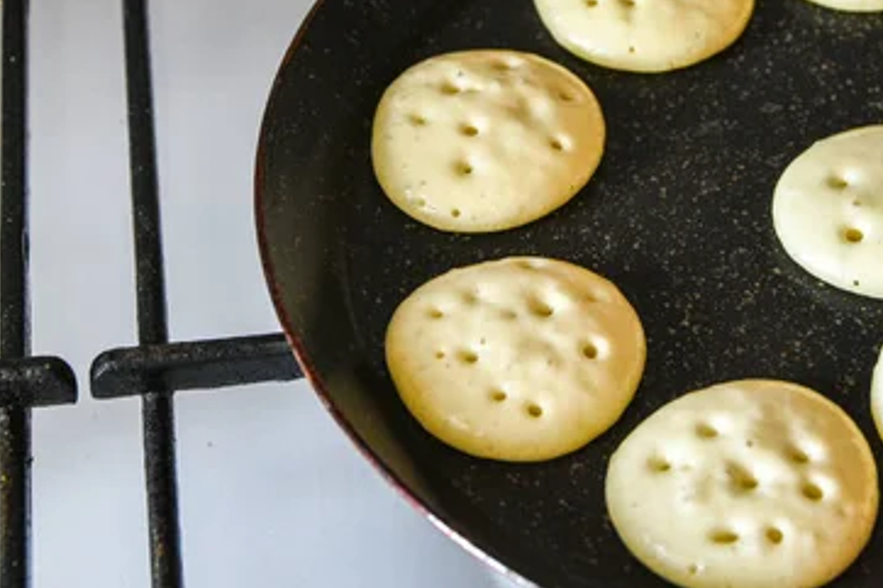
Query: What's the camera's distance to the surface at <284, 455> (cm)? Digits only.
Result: 62.9
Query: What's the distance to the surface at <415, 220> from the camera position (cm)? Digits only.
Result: 63.3
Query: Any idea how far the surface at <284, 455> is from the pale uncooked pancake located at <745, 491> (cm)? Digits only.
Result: 11.7
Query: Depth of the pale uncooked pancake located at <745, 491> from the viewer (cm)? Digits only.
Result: 57.5
